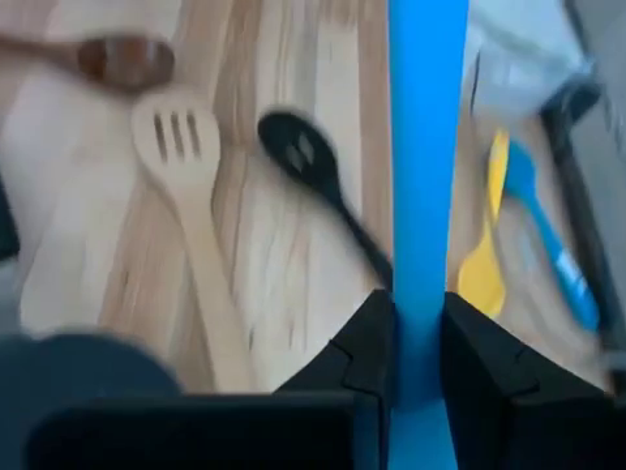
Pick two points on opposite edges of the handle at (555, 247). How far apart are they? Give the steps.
Physical size ≈ 13.5 cm
Endpoints: (533, 197), (594, 330)
Size in the image = √((594 - 533)² + (330 - 197)²) = 146 px
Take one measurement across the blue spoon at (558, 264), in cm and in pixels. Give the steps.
Physical size ≈ 18.4 cm
Endpoints: (508, 153), (588, 330)
Size in the image = √((588 - 508)² + (330 - 153)²) = 194 px
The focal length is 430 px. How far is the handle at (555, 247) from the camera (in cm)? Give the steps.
Distance from the camera = focal length · physical size / size in the image = 430 · 13.5 / 146 = 39.8 cm
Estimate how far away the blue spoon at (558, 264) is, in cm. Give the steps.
Distance from the camera = focal length · physical size / size in the image = 430 · 18.4 / 194 = 40.8 cm
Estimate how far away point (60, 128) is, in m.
0.308
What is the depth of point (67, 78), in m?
0.327
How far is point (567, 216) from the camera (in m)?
0.445
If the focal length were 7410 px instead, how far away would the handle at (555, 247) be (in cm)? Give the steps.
Distance from the camera = focal length · physical size / size in the image = 7410 · 13.5 / 146 = 685.2 cm
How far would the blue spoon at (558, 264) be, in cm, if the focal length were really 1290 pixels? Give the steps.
Distance from the camera = focal length · physical size / size in the image = 1290 · 18.4 / 194 = 122.4 cm
